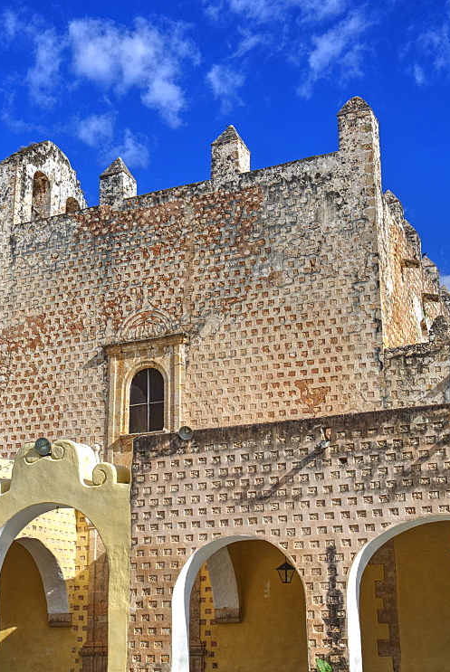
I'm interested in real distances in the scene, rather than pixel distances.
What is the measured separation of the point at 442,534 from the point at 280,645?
3.32 meters

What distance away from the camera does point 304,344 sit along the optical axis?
16.4 m

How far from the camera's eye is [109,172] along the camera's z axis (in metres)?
19.4

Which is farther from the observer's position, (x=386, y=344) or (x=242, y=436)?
(x=386, y=344)

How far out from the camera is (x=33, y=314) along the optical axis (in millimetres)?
18901

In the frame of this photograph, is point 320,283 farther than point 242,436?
Yes

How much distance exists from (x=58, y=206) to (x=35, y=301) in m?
3.17

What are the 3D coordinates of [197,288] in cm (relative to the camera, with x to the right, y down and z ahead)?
(-53, -93, 1759)

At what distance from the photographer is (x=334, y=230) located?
16.8 metres

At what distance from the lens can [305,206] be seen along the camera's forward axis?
675 inches

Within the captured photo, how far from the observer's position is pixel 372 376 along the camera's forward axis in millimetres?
15728

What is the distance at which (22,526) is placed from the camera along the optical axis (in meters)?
14.1

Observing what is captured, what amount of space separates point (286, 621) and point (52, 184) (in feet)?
38.0

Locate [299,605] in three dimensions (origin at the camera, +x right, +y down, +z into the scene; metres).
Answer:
(1.23, 4.47, 14.84)

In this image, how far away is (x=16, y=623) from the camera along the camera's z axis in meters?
16.8

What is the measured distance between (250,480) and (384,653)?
3837 mm

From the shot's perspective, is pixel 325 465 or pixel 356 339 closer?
pixel 325 465

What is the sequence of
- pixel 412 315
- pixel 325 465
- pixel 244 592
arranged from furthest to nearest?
pixel 412 315
pixel 244 592
pixel 325 465

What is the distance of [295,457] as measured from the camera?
39.9ft

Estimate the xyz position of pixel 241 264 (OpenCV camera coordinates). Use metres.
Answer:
(0.31, -1.36, 17.32)

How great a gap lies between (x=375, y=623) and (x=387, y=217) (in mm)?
7730

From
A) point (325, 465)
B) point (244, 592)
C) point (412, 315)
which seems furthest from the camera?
point (412, 315)

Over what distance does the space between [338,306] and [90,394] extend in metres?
5.26
